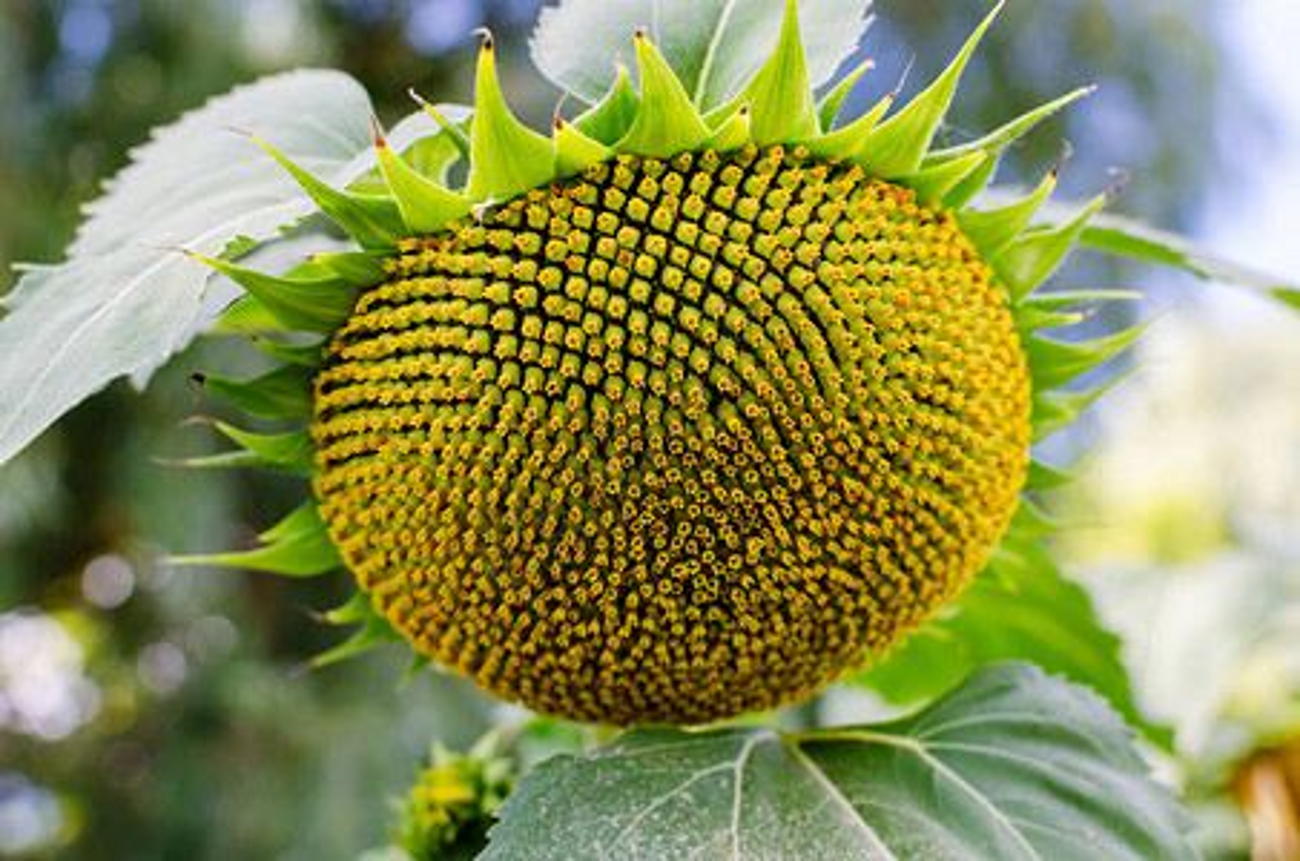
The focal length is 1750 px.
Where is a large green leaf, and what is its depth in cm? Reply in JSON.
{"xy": [1008, 632], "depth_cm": 55.2}
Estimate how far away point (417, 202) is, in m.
0.414
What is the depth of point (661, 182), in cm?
42.2
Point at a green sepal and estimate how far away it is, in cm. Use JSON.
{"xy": [294, 297], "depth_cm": 42.8}
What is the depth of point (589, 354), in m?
0.414
